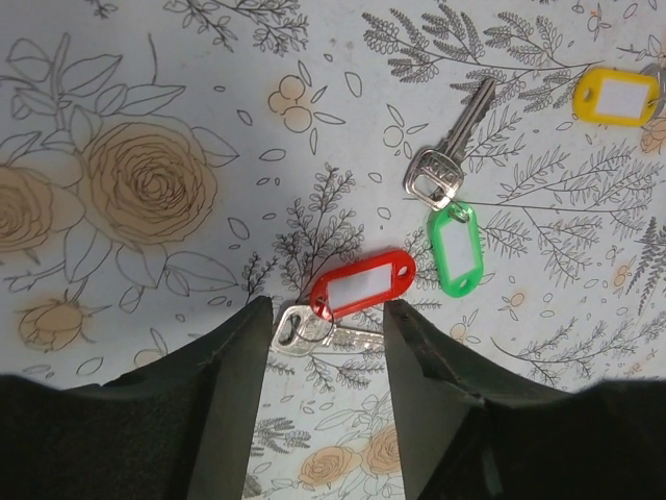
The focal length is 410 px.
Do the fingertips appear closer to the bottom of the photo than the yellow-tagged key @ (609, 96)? Yep.
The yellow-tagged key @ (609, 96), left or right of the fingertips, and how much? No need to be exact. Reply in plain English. I'd say 12 centimeters right.
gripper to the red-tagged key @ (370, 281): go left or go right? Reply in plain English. The red-tagged key @ (370, 281)? right.
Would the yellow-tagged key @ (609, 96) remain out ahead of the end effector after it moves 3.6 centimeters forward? Yep.
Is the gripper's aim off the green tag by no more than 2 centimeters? Nope.
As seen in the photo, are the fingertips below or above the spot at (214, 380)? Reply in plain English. In the photo, the fingertips are above the spot at (214, 380).
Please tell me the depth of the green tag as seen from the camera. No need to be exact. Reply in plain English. Maybe 17 centimeters.
